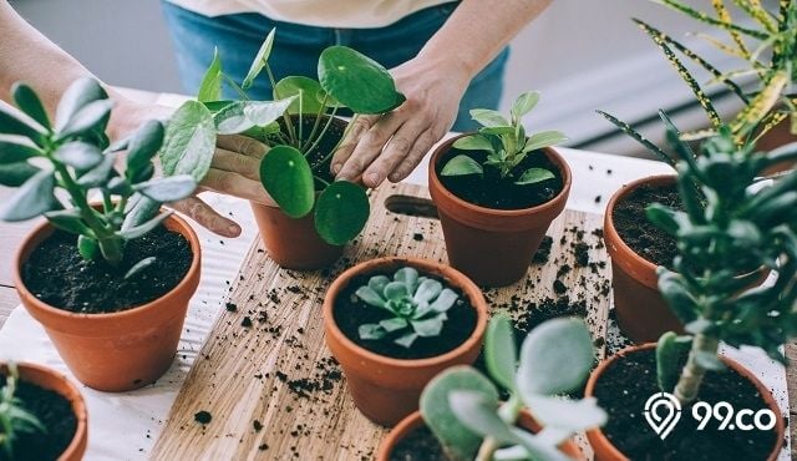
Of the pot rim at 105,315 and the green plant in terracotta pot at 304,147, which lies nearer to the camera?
the pot rim
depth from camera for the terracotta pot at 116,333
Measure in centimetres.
about 91.6 cm
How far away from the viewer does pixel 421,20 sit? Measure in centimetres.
about 126.3 cm
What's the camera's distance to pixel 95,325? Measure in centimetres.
about 90.8 cm
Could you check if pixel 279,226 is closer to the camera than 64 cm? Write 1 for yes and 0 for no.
0
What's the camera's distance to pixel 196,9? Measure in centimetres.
about 124.5 cm
